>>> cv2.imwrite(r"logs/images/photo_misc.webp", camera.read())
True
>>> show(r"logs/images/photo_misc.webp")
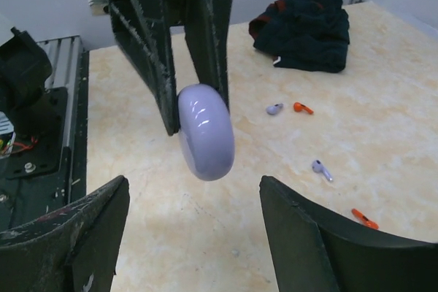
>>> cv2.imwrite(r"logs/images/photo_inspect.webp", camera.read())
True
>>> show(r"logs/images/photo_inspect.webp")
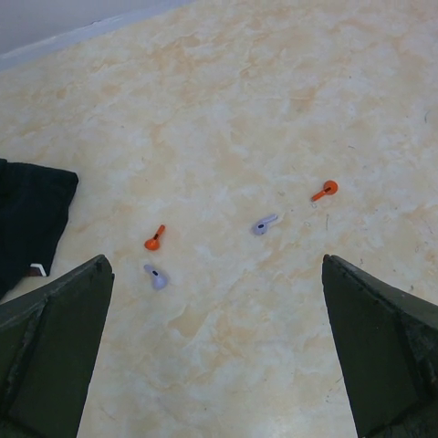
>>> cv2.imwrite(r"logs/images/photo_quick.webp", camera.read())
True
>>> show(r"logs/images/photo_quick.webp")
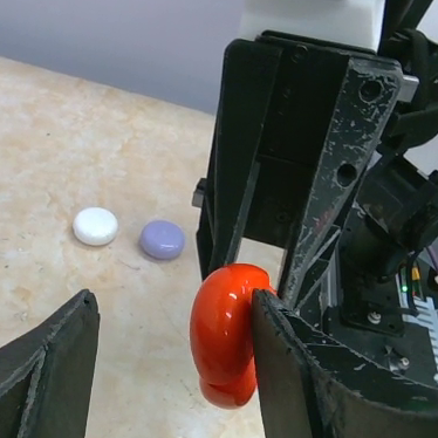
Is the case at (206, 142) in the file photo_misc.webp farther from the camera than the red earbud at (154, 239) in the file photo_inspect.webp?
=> no
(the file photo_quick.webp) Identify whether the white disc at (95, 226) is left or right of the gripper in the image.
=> left
